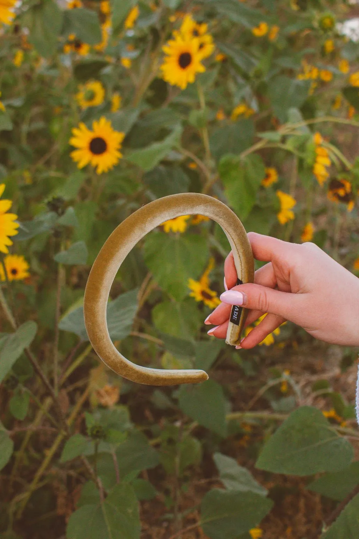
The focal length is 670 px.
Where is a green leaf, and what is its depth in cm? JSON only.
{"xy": [305, 446], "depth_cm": 74.8}
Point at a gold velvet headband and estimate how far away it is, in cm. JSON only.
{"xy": [120, 253], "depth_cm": 49.4}
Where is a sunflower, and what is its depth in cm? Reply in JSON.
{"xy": [97, 145], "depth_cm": 94.1}
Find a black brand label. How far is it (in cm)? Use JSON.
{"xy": [236, 310], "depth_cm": 64.4}
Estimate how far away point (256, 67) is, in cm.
99.2
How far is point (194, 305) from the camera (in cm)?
92.7
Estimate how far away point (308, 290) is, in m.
0.642
